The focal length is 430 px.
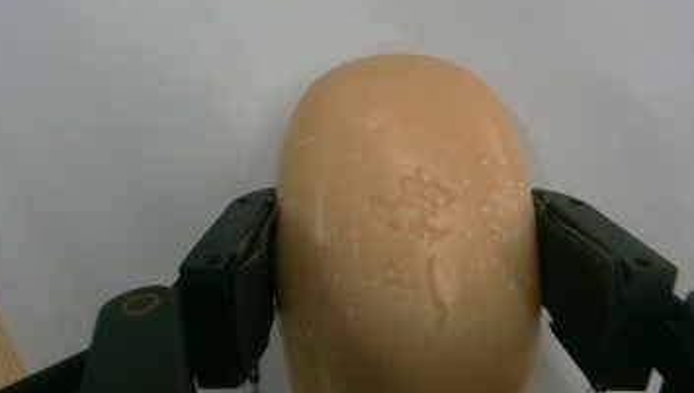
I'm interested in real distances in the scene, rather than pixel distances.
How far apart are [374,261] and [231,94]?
7.0 cm

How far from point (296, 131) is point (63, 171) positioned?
2.80 inches

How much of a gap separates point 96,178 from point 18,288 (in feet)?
0.111

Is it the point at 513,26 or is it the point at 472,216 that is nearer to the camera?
the point at 472,216

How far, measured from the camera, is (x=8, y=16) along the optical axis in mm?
124

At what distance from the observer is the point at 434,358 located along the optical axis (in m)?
0.072

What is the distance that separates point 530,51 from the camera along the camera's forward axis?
0.119 m

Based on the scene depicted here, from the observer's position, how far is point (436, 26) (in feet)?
0.396

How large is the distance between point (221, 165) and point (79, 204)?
39mm

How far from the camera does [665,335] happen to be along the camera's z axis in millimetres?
64

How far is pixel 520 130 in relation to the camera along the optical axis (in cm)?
11.6

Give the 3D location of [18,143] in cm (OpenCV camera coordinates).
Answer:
(-8.9, -1.4, 11.9)

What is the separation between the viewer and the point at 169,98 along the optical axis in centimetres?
12.0

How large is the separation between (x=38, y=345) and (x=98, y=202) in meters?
0.039

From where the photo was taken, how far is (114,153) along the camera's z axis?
0.387 feet

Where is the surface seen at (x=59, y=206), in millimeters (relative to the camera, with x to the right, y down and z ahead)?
(-76, 3, 116)

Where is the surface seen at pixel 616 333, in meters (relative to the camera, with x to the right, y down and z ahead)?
(0.044, 0.022, 0.066)

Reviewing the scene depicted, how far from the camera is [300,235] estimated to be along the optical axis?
0.271 ft

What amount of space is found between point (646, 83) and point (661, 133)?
15 mm

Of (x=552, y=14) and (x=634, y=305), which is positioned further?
(x=552, y=14)

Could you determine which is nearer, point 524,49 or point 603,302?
point 603,302
